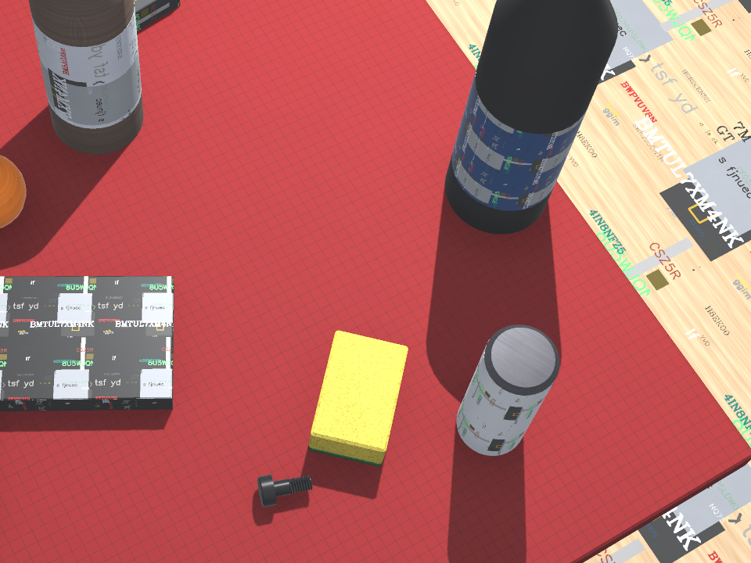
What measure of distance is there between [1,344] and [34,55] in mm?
281

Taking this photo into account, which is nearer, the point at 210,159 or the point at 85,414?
the point at 85,414

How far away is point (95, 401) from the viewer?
3.406 feet

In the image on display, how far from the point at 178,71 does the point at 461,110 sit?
246mm

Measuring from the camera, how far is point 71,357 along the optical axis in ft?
3.432

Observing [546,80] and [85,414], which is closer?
[546,80]

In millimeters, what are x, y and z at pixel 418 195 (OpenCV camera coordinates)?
(36, -72, 1168)

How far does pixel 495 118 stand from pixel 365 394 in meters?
0.226

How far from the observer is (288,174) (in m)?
1.164

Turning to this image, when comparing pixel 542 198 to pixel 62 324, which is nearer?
pixel 62 324

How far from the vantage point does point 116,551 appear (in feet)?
3.310

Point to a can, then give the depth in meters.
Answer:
(507,389), 0.955 meters

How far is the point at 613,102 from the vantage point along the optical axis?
197.5 cm

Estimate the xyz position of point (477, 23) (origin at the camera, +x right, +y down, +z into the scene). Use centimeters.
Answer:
(14.7, -37.1, 201.1)

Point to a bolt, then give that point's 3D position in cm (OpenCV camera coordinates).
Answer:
(281, 488), at (-6.9, 15.2, 102.5)

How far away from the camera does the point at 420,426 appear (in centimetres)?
107.6

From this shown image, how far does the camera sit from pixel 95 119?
1.106 meters

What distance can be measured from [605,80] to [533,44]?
1075 mm

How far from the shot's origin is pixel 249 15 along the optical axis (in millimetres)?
1232
